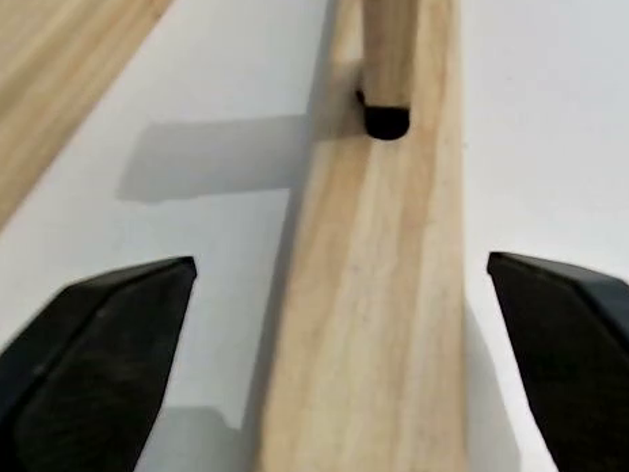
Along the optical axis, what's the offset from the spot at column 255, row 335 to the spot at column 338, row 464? -2.9 cm.
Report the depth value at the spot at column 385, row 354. 7.8 cm.
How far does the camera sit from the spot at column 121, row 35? 13.7 cm.
